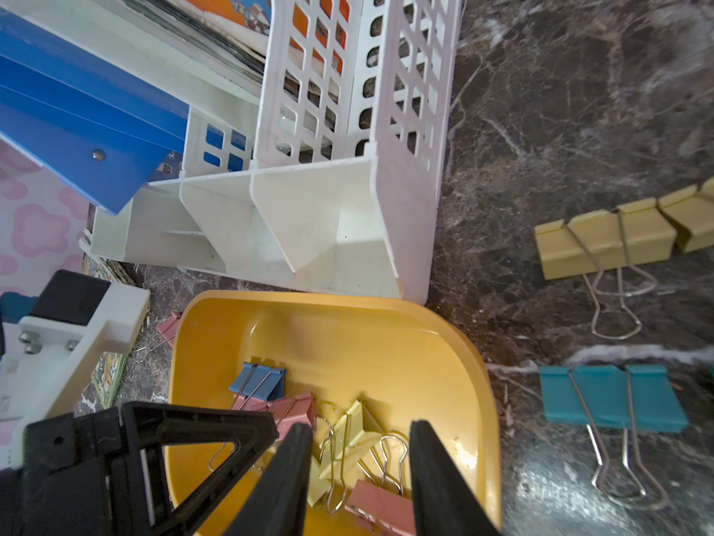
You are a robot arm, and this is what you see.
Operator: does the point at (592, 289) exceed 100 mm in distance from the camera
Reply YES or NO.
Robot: YES
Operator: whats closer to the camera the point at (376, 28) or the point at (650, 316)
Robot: Depth-wise, of the point at (376, 28) and the point at (650, 316), the nearer is the point at (650, 316).
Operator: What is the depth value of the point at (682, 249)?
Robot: Along the camera's viewing axis, the point at (682, 249) is 138 mm out.
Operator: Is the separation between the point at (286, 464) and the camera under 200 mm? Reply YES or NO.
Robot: YES
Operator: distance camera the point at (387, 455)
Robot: The camera depth at the point at (387, 455) is 206 mm.
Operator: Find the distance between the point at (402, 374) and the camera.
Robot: The point at (402, 374) sits 206 mm from the camera.
